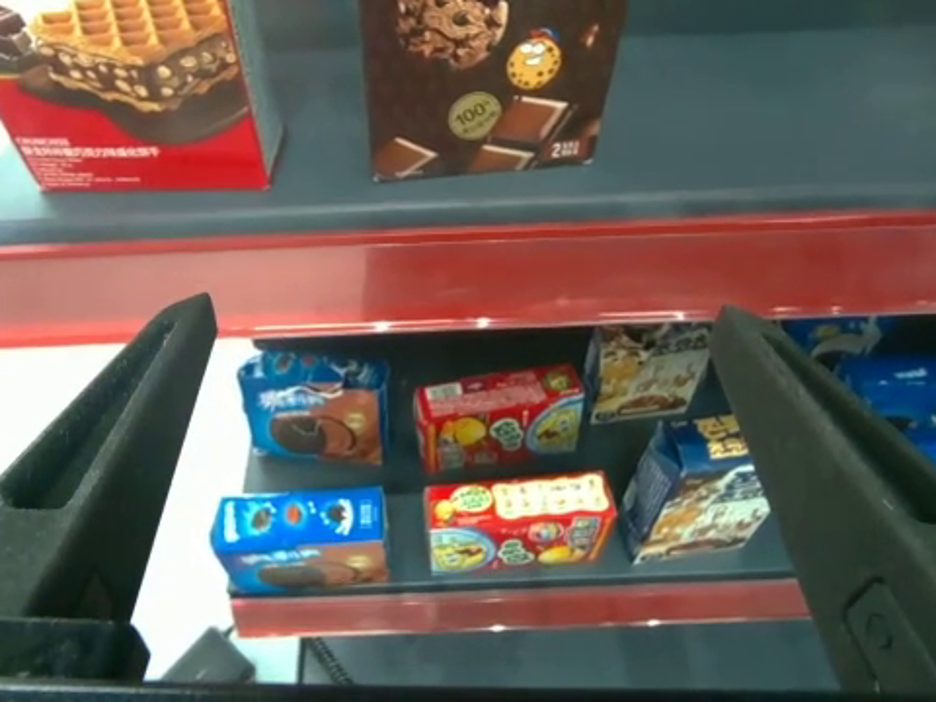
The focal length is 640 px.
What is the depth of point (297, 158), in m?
0.25
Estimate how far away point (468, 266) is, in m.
0.23
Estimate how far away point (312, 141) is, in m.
0.26
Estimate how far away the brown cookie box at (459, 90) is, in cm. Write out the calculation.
Physical size ~ 8.5 cm
Edge pixels: (365, 90), (607, 90)
Apparent size = 607 - 365 = 242 px
Distance = focal length * physical size / apparent size = 640 * 8.5 / 242 = 22.5 cm
